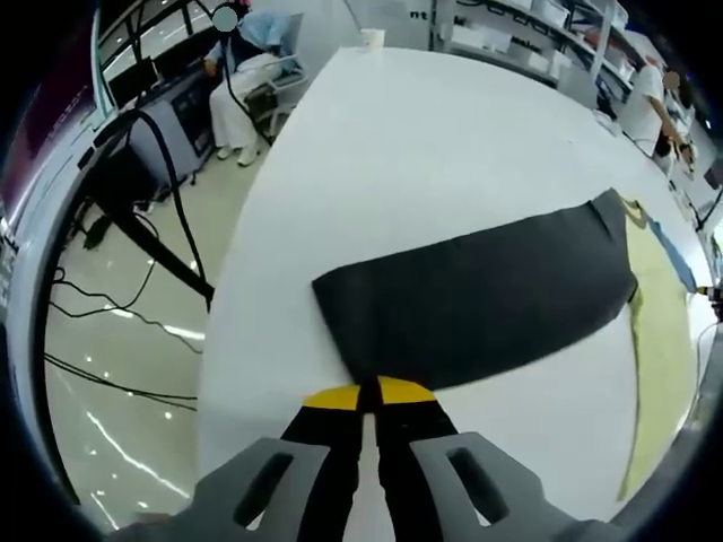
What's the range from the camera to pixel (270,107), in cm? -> Around 148.5 cm.
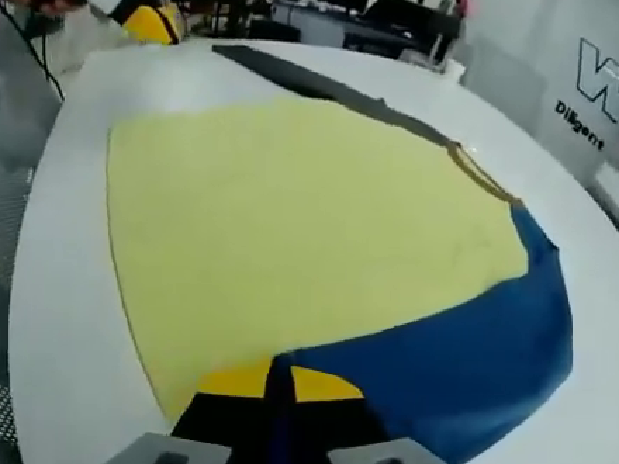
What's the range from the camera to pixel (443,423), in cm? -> Around 12.6 cm.
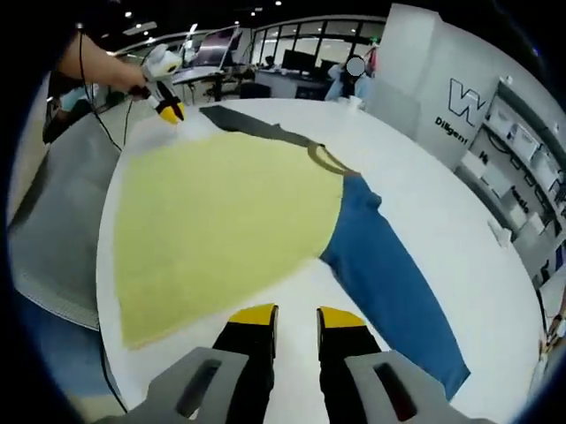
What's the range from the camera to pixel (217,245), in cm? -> Around 20.2 cm.
